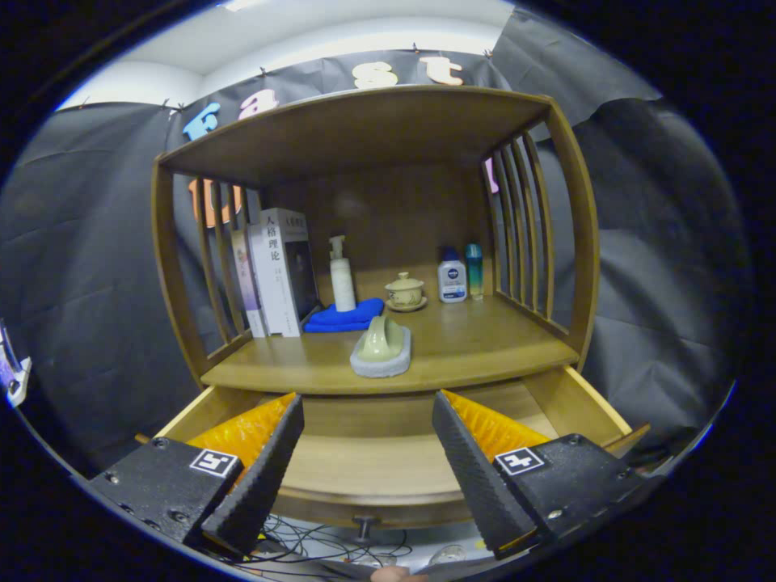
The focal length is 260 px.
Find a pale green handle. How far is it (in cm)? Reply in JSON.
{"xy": [381, 347], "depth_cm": 29.6}
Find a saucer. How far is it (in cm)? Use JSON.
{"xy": [406, 309], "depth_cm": 53.2}
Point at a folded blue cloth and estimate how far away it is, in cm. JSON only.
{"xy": [346, 317], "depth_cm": 48.5}
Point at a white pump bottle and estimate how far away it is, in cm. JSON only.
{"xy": [340, 275], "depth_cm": 55.9}
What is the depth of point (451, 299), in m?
0.563
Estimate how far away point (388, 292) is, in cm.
55.6
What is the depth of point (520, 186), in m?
0.338
